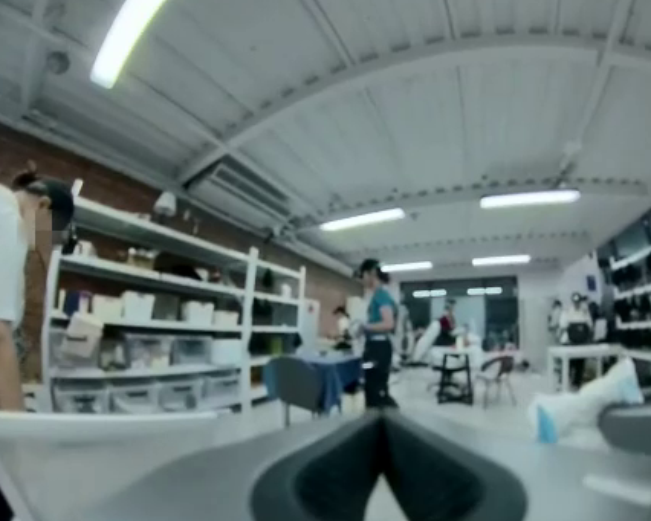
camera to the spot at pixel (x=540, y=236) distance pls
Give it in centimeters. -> about 332.6 cm
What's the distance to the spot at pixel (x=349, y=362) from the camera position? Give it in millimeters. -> about 1744 mm
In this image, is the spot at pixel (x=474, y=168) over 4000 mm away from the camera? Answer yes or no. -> no
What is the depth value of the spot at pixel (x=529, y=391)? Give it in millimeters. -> about 2201 mm
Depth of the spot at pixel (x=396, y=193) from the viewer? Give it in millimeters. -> about 3036 mm
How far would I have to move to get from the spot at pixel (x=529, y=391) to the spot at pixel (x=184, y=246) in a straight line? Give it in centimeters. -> about 492.3 cm
